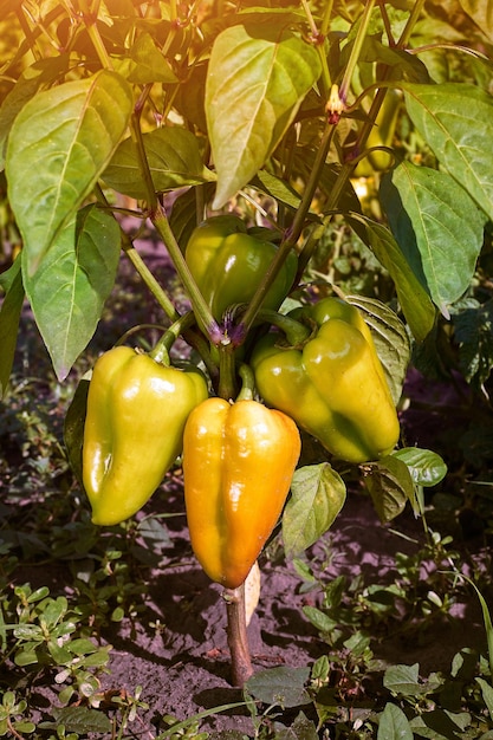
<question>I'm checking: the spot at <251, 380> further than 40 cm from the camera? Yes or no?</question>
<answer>yes</answer>
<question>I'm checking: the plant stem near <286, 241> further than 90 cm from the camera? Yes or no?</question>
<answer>no</answer>
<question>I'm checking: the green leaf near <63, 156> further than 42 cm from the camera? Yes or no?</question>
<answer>yes</answer>
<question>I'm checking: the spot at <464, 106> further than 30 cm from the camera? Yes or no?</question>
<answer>yes</answer>
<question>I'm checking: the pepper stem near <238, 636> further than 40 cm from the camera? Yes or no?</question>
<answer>yes</answer>
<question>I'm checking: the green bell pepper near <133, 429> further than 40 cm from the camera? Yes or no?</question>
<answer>yes</answer>
